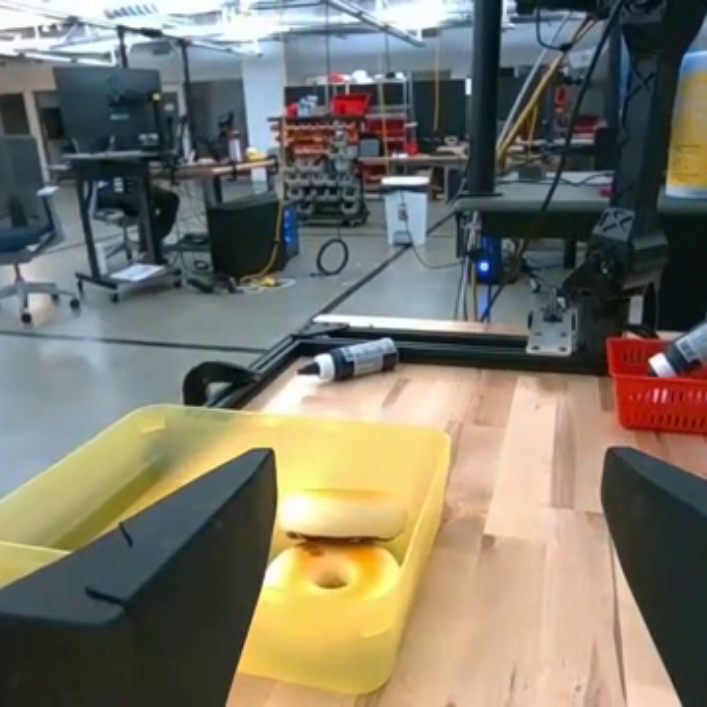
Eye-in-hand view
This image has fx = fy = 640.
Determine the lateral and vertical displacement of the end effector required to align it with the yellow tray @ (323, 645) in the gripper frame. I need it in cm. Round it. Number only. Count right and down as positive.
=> [-4, 18]
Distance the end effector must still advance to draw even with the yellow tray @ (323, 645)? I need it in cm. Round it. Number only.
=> 15
